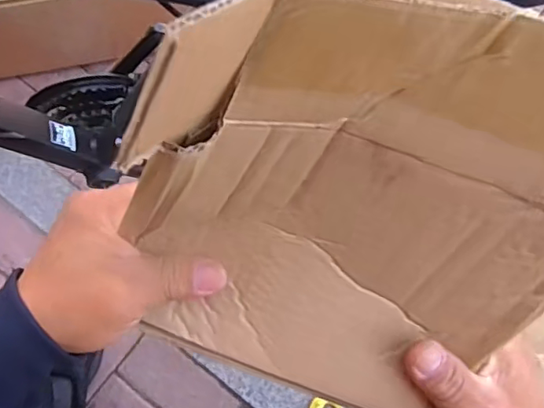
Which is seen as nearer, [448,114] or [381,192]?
[448,114]

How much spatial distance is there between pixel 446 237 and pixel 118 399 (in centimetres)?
72.3

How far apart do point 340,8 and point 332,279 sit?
0.172 m

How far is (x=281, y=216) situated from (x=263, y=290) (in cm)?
4.9

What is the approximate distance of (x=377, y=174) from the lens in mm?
282

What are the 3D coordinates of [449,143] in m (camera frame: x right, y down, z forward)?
(0.075, -0.027, 0.267)

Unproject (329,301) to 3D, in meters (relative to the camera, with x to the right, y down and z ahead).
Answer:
(0.031, 0.056, 0.333)

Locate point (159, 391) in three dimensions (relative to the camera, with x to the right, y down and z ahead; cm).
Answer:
(-18.6, 30.7, 89.3)

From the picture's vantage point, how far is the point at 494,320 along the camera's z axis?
0.331m

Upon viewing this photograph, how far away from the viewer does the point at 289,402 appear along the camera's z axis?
93.9cm

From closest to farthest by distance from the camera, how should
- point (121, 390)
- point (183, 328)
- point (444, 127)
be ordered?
point (444, 127) < point (183, 328) < point (121, 390)

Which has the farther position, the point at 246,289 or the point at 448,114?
the point at 246,289

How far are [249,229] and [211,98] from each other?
0.102 meters

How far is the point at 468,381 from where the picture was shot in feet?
1.097

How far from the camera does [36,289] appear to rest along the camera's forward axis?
0.291m

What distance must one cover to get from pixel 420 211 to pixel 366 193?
27 mm

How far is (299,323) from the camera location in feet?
1.097

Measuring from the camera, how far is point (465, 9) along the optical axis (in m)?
0.215

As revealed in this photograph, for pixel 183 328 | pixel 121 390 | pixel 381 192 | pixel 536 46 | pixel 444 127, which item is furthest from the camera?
pixel 121 390

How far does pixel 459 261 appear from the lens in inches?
12.37

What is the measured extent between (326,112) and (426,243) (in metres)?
0.100

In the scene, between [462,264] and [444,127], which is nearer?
[444,127]

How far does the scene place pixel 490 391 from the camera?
33.7 cm
